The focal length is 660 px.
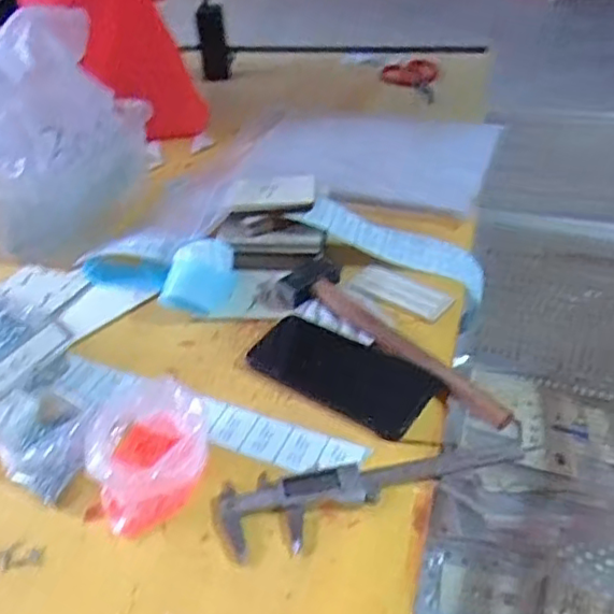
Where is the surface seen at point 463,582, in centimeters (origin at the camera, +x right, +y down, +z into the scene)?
(19.8, 34.7, 85.6)

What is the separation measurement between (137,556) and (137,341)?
0.232 m

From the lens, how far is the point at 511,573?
0.866 metres

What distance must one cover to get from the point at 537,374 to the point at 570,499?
10.29 inches

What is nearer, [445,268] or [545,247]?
[445,268]

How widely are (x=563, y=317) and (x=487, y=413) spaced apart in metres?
0.564

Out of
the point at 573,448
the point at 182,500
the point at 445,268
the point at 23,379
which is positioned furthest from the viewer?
the point at 573,448

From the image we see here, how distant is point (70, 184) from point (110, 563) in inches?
17.94

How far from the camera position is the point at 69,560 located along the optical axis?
46.8 centimetres

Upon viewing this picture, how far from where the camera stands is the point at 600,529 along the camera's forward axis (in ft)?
2.871

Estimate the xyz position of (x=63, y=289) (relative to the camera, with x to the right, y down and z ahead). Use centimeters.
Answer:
(-27.5, -2.0, 73.4)

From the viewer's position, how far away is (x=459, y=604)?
0.834 meters

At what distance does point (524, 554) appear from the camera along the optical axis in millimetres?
892

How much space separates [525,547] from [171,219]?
0.629m

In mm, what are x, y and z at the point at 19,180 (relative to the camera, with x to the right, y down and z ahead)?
(-321, -142, 719)

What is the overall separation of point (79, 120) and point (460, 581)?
2.405 ft

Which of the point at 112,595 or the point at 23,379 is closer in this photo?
the point at 112,595

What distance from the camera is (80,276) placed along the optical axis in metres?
0.740

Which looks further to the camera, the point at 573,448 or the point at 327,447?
the point at 573,448

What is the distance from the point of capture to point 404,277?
70.7cm

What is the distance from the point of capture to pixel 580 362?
1.069 meters

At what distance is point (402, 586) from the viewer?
452mm

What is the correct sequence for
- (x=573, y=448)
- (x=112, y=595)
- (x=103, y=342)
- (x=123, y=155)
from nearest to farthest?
1. (x=112, y=595)
2. (x=103, y=342)
3. (x=123, y=155)
4. (x=573, y=448)
